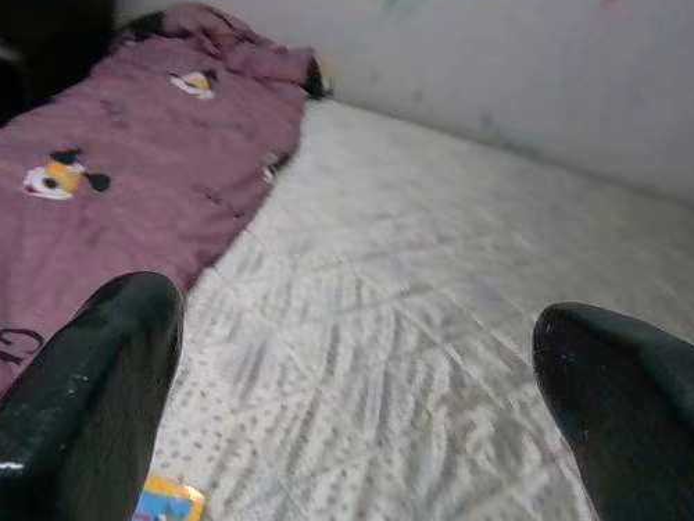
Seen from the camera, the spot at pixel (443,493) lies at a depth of 54 cm.
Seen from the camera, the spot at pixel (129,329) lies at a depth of 8 cm.
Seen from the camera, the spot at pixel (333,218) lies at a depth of 92 cm.
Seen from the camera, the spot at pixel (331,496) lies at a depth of 50 cm.
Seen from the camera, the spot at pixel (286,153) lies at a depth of 104 cm.
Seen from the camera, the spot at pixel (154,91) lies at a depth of 106 cm.
